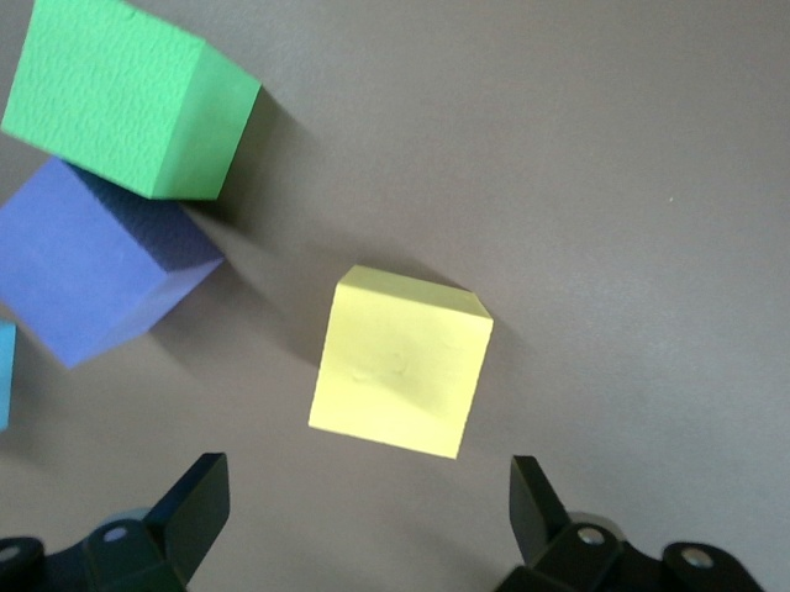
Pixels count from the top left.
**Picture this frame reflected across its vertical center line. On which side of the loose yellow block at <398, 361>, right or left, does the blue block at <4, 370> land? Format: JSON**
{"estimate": "right"}

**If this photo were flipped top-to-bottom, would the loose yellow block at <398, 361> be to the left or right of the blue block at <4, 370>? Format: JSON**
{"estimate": "right"}

